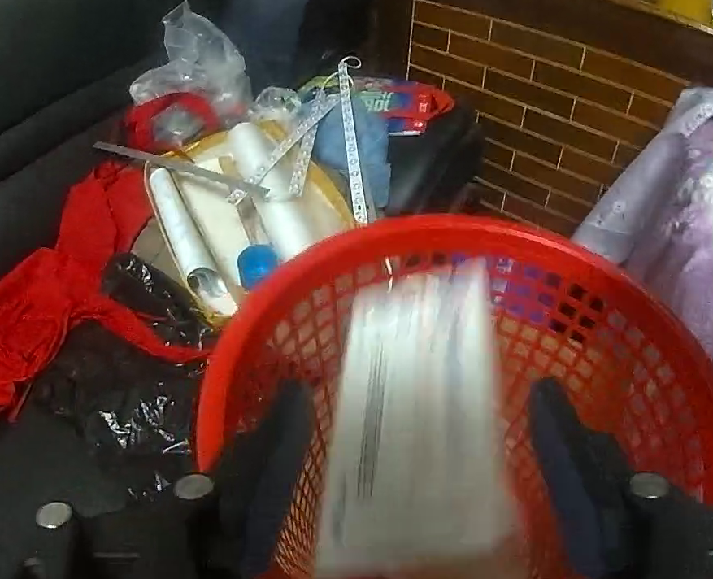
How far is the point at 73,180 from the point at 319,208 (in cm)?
45.8

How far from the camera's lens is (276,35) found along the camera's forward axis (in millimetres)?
864

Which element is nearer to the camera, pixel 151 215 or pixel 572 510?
pixel 572 510

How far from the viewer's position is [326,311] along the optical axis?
0.749 ft

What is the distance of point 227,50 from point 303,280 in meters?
0.75

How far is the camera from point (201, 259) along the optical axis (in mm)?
613

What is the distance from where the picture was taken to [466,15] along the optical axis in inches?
34.78

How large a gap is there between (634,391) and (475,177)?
0.90 metres

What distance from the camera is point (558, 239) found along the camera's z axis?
0.23 m

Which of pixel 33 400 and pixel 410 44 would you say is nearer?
pixel 33 400

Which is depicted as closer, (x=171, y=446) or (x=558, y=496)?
(x=558, y=496)

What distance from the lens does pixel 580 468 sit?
0.262 feet

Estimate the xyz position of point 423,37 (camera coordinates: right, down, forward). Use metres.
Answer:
(0.133, -0.547, 0.983)

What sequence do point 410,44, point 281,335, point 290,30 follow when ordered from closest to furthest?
point 281,335, point 290,30, point 410,44

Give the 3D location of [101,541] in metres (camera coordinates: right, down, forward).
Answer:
(-0.045, 0.043, 0.069)

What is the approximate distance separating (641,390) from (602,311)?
0.147 feet

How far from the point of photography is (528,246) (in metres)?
0.23

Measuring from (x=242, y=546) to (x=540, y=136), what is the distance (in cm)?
100.1

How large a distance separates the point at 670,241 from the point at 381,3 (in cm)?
92.3

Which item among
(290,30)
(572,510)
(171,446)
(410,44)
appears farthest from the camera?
(410,44)

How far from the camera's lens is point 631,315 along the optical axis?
0.21 meters

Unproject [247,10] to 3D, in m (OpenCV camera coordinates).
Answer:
(-0.227, -0.531, 0.849)

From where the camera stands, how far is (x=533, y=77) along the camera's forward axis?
866 mm
